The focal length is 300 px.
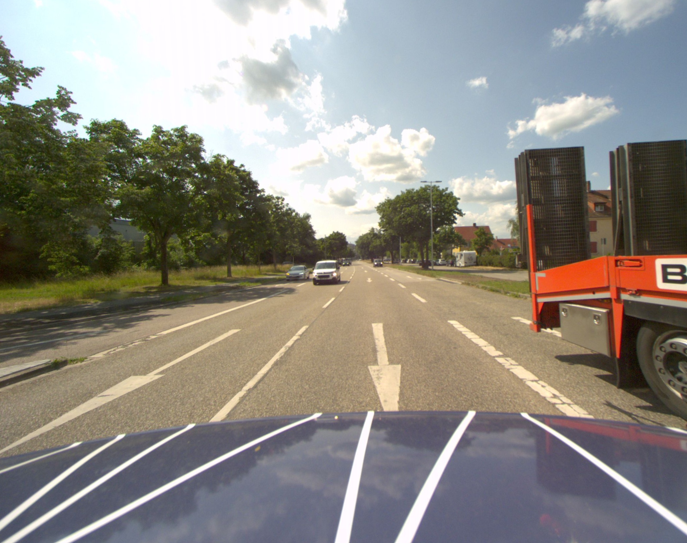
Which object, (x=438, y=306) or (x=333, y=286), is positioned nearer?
(x=438, y=306)

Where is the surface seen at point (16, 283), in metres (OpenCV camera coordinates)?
(-26.55, 0.93, 27.35)

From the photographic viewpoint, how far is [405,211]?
35.2 m

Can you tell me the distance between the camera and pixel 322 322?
28.0 ft

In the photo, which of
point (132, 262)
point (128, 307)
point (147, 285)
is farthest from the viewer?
point (132, 262)

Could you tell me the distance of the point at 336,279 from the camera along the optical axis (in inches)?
854

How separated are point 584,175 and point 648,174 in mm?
942

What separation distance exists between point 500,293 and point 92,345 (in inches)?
517

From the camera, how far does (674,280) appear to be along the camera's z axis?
396cm

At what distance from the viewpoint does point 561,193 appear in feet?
13.6

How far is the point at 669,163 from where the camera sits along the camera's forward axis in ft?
12.8

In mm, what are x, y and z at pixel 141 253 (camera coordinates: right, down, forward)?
(-28767, -2706, 46233)

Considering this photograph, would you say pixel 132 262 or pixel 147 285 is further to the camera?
pixel 132 262

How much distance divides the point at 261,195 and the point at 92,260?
20143 millimetres

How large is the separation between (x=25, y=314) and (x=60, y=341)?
19.2 ft

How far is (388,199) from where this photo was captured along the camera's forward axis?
41.2m

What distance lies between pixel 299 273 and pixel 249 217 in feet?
29.9

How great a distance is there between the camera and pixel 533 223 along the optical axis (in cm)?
406

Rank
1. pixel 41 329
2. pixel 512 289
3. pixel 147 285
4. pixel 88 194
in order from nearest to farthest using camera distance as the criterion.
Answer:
pixel 41 329 → pixel 512 289 → pixel 88 194 → pixel 147 285

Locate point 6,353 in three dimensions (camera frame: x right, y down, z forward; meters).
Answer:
(-7.29, 1.78, 7.35)

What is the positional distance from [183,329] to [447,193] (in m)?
33.8

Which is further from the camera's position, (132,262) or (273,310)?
(132,262)

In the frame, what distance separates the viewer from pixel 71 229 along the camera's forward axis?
43.0 feet
